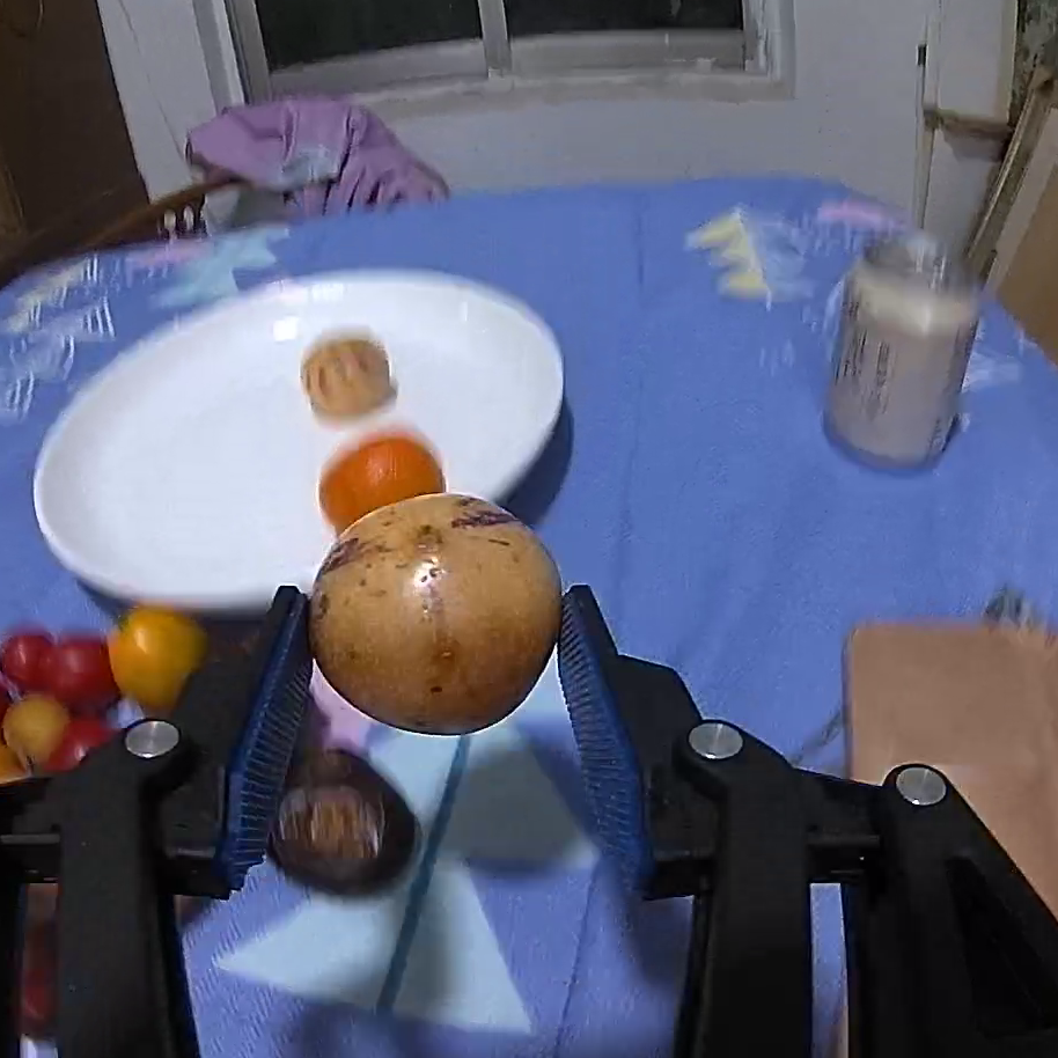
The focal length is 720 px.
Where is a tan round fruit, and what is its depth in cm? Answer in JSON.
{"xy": [435, 599], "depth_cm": 10.5}
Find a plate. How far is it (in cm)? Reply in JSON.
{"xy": [178, 474], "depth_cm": 33.7}
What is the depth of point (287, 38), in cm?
138.0
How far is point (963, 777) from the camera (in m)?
0.15
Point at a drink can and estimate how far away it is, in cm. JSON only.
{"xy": [911, 301], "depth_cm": 23.4}
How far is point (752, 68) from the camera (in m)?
1.20
